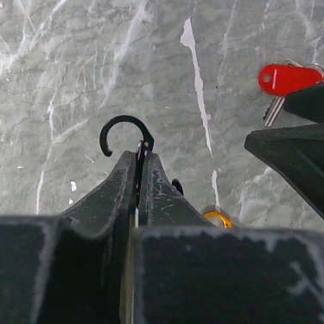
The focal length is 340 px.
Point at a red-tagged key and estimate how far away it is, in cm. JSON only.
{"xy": [287, 78], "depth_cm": 24.6}
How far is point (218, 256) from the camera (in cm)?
3.2
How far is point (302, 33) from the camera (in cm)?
25.6
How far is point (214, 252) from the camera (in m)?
0.03
